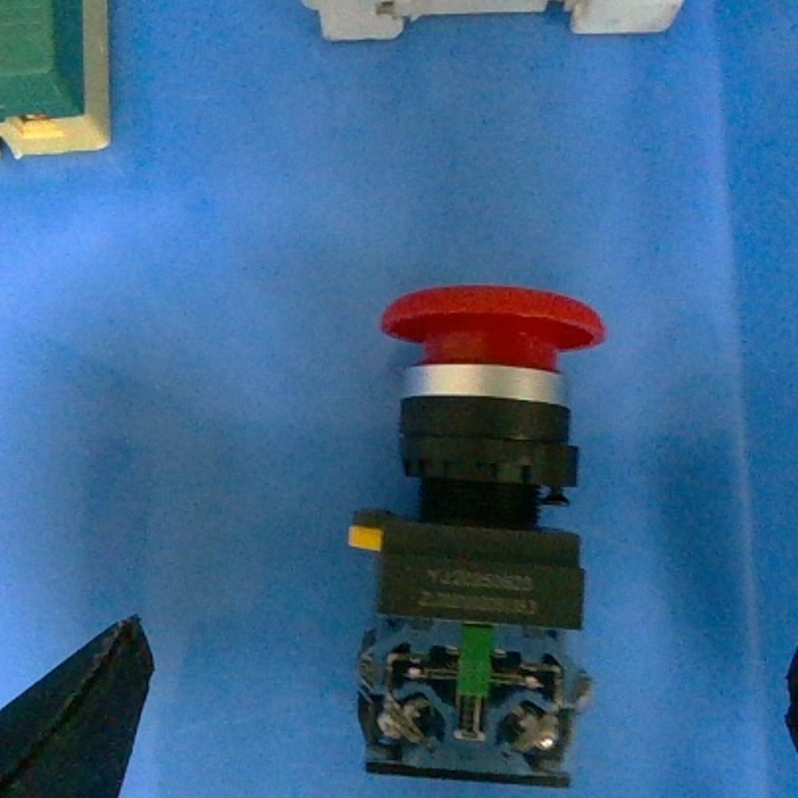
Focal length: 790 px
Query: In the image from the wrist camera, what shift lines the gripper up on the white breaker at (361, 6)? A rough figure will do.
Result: left by 1 inch, up by 3 inches
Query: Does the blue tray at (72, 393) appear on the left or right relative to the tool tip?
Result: left
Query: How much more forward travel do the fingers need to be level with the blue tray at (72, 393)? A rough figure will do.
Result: 3 inches
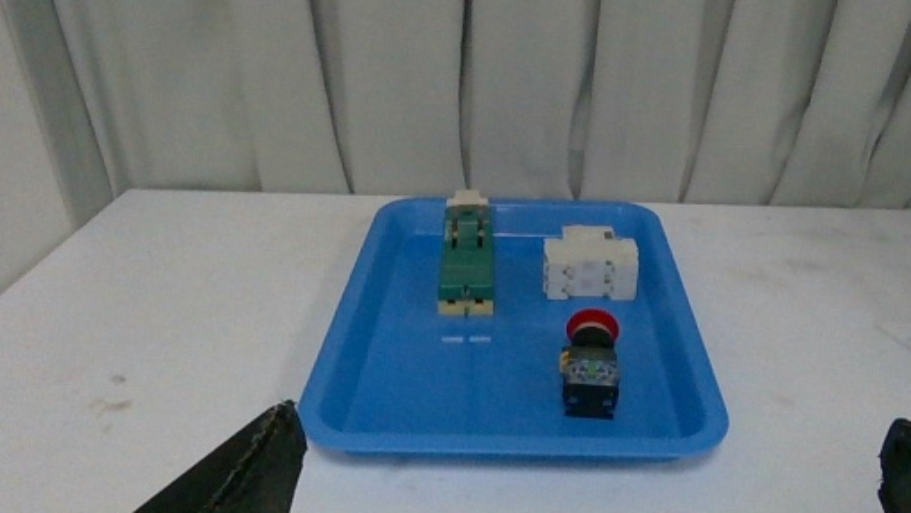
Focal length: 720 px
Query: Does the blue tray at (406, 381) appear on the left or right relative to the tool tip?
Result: left
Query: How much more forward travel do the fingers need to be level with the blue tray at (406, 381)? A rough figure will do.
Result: 13 inches
